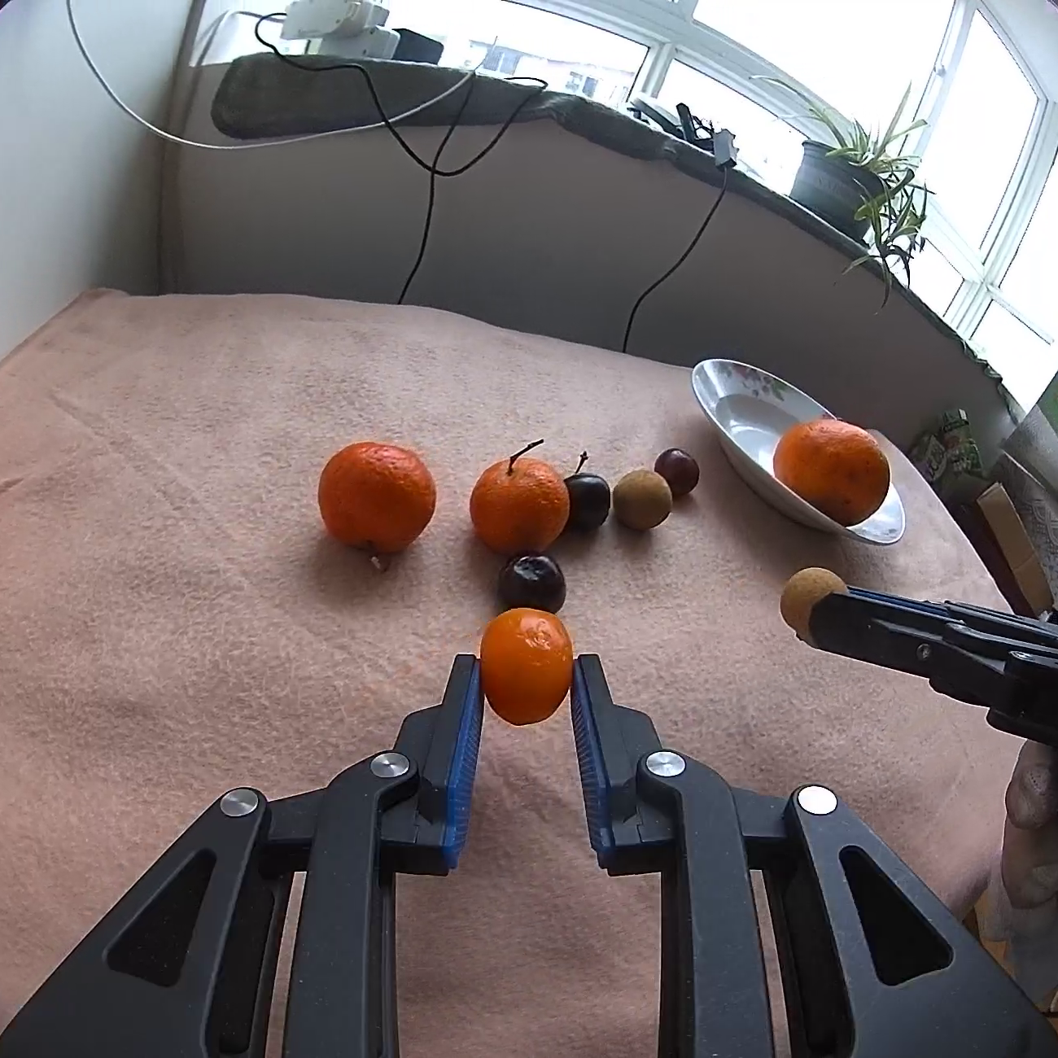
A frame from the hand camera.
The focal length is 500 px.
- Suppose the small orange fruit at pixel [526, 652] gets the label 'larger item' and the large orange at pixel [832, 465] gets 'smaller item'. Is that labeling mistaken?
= yes
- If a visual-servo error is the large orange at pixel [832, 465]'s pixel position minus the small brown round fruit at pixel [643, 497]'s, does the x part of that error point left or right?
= right
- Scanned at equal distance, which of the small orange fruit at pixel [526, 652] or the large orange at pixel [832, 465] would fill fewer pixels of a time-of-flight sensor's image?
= the small orange fruit
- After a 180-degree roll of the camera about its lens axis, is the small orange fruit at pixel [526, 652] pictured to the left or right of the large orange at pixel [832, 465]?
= right
